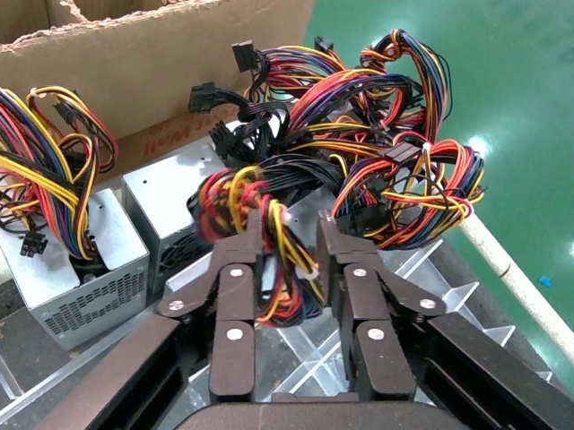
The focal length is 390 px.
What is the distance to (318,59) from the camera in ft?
1.184

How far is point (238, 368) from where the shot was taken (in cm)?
8.1

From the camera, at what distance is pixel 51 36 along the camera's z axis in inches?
10.72

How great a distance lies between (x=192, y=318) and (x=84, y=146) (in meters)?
0.191

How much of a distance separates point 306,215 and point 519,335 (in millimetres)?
369

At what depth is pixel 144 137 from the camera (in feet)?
1.367

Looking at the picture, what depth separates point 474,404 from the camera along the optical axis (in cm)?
8.6

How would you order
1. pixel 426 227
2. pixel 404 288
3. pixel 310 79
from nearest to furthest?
pixel 404 288
pixel 426 227
pixel 310 79

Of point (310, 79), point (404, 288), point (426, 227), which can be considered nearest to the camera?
point (404, 288)

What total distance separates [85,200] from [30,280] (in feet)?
0.218

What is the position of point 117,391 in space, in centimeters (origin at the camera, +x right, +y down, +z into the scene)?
(-3.3, 3.5, 7.4)

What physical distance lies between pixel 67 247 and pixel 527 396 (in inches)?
9.92

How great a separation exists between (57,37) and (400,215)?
0.920 feet

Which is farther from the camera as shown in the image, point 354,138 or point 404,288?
point 354,138

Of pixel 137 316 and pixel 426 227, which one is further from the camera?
pixel 137 316

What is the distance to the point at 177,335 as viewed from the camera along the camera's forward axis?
95 millimetres

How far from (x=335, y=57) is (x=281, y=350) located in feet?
0.981

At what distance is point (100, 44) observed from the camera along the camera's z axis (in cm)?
30.0

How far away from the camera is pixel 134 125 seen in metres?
0.392

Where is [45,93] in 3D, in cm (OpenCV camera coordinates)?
(-15.4, -7.7, 23.9)

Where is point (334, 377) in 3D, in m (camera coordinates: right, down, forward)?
(0.048, 0.169, 0.405)

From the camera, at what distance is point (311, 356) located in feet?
1.307
